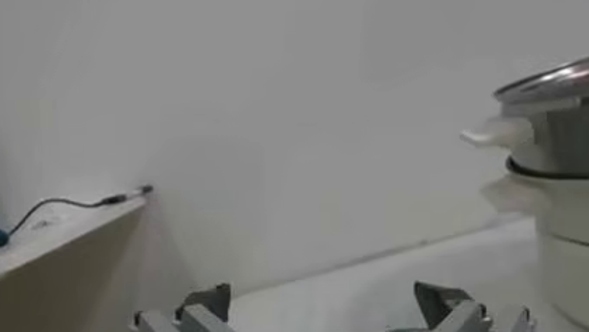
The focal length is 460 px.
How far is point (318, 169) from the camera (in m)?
0.743
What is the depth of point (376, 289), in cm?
63.4
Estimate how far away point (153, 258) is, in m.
0.802
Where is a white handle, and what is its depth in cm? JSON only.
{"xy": [502, 132], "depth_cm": 39.5}
